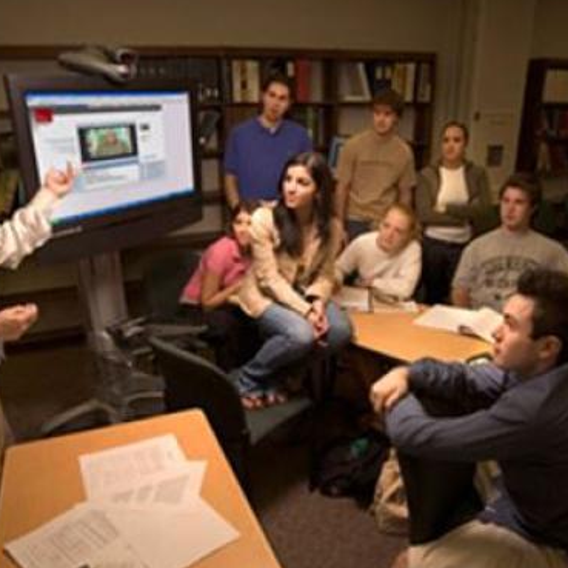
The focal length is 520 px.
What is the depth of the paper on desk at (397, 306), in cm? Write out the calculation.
Endpoints: (373, 305), (420, 308)
Actual span ≈ 22.0 cm
Span in pixels = √((420 - 373)² + (308 - 305)²) = 47 px
Depth = focal length · actual span / span in pixels = 520 · 22.0 / 47 = 243.4 cm
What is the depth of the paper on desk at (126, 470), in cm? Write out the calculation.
Endpoints: (81, 478), (181, 447)
Actual span ≈ 25.6 cm
Span in pixels = √((181 - 81)² + (478 - 447)²) = 105 px
Depth = focal length · actual span / span in pixels = 520 · 25.6 / 105 = 126.8 cm
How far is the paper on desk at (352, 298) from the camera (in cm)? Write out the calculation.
Endpoints: (337, 298), (371, 298)
Actual span ≈ 16.3 cm
Span in pixels = 371 - 337 = 34 px
Depth = focal length · actual span / span in pixels = 520 · 16.3 / 34 = 249.3 cm
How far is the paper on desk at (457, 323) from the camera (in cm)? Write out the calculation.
Endpoints: (425, 311), (498, 326)
Actual span ≈ 31.2 cm
Span in pixels = √((498 - 425)² + (326 - 311)²) = 75 px
Depth = focal length · actual span / span in pixels = 520 · 31.2 / 75 = 216.3 cm
